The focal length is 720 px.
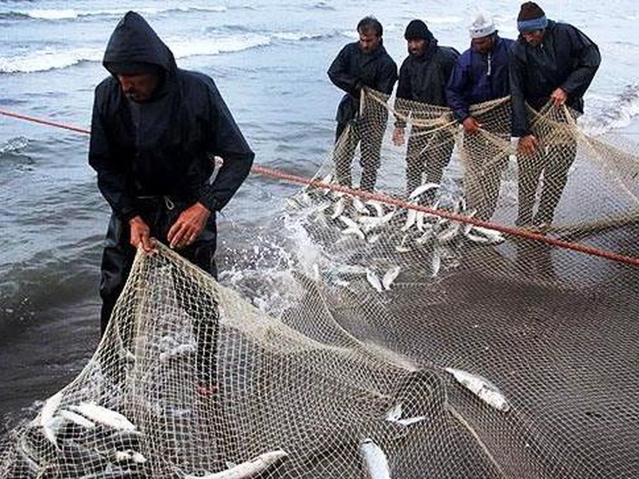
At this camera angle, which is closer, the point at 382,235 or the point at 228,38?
the point at 382,235

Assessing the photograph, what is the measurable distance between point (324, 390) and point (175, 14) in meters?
32.3

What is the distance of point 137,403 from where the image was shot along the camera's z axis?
432cm

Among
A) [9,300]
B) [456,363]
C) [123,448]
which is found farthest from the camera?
[9,300]

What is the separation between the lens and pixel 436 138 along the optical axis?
8.59 m

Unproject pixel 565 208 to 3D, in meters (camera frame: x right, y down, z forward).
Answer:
(2.73, -0.35, 8.08)

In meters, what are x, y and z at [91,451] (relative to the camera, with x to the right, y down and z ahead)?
(-1.34, 1.24, 4.20)

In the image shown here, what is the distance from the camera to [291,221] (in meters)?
9.35

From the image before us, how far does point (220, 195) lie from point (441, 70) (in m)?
4.85

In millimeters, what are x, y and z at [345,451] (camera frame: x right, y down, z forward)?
(156, 1284, 4383)

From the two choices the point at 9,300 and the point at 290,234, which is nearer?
the point at 9,300

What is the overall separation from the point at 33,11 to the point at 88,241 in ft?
82.4

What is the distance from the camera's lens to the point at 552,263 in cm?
751

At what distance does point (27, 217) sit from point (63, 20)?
74.1ft

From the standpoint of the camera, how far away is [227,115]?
14.5 ft

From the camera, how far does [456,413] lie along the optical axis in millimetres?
4809

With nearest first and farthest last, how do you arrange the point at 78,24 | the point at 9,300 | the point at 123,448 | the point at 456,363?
the point at 123,448, the point at 456,363, the point at 9,300, the point at 78,24

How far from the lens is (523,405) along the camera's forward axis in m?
5.23

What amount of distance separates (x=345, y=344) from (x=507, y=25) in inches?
1485

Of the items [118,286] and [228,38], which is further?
[228,38]

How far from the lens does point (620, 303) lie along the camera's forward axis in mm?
6677

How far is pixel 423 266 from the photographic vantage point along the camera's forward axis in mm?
7709

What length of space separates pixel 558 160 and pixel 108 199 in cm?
507
